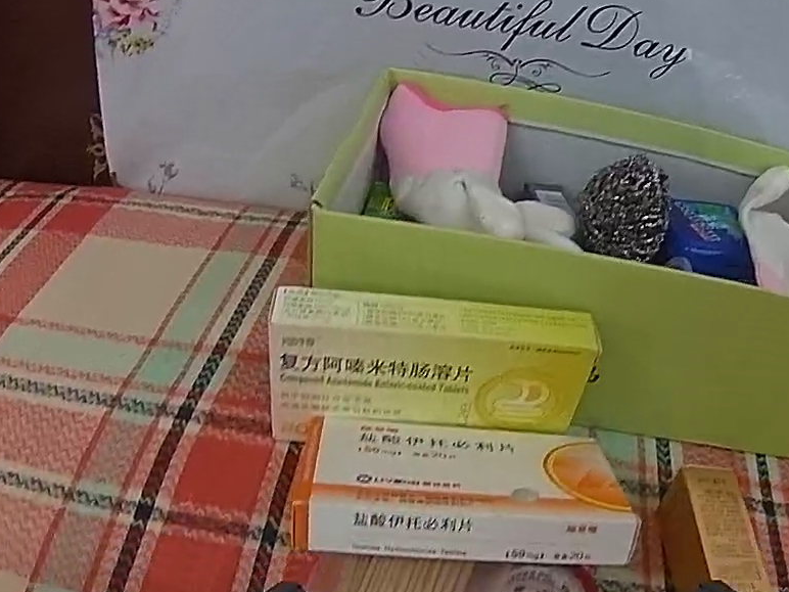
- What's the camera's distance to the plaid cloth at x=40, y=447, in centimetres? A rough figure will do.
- 28 cm
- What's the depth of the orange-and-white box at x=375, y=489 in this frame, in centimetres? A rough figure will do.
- 25 cm
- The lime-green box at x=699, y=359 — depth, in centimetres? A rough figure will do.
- 31 cm
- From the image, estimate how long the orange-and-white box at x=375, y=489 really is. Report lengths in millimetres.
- 114 mm
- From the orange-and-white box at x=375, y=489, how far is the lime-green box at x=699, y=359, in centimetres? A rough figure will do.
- 14 cm
